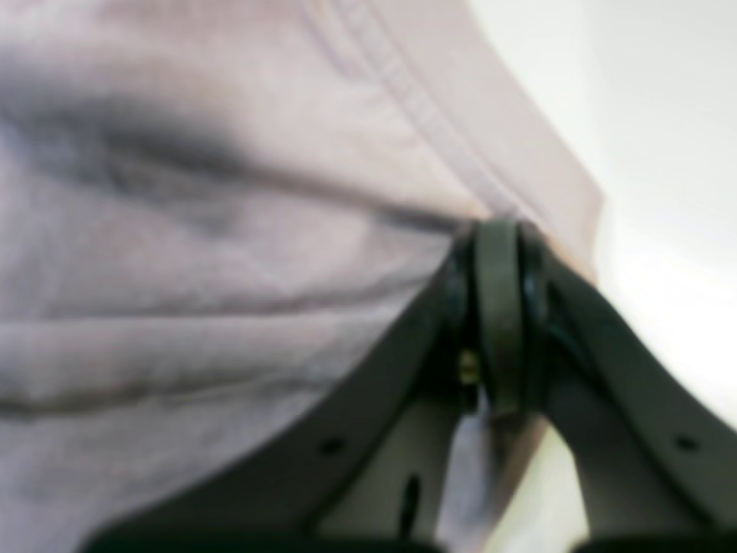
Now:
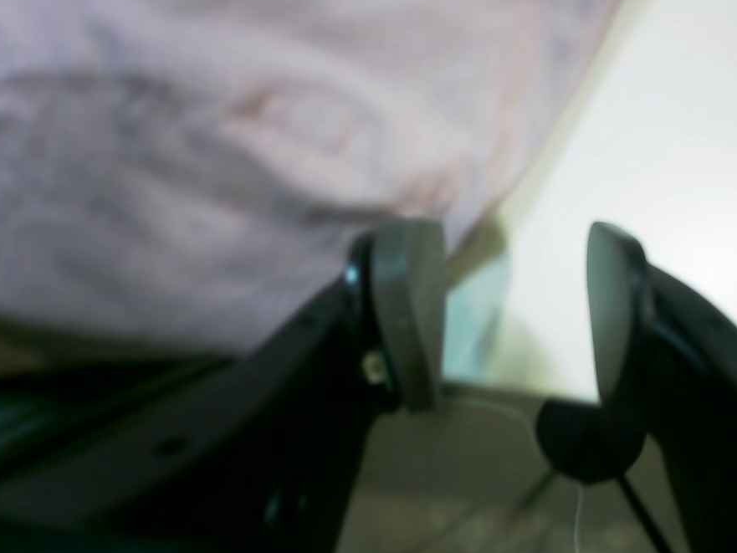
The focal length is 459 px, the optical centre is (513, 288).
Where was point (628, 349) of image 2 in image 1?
on the gripper
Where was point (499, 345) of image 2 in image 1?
out of view
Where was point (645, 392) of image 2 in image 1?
on the gripper
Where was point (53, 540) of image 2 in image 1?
on the gripper
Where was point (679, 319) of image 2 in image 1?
on the gripper
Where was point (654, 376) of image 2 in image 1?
on the gripper
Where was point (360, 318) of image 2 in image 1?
on the gripper
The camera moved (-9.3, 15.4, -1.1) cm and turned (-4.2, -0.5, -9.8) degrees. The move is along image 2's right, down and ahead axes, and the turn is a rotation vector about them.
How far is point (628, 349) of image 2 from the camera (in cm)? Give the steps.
Same point in image 1: it moves with the camera, so can't triangulate
Depth by eye: about 8.8 cm
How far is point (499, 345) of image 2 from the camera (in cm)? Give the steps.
Same point in image 1: out of view, so can't triangulate
Depth by eye: about 16.2 cm
